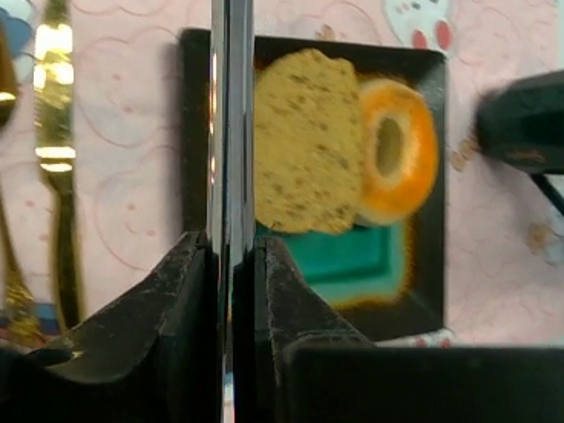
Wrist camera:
Give the 3D distance separating the point at [472, 155] and the point at [311, 6].
about 18 cm
Say which is more distant from the camera: the point at [472, 155] or the point at [112, 54].
the point at [472, 155]
Which object has the greater depth, the point at [101, 227] or the point at [311, 6]?
the point at [311, 6]
Say the depth of the point at [258, 80].
about 37 cm
the depth at the point at [23, 134]?
about 32 cm
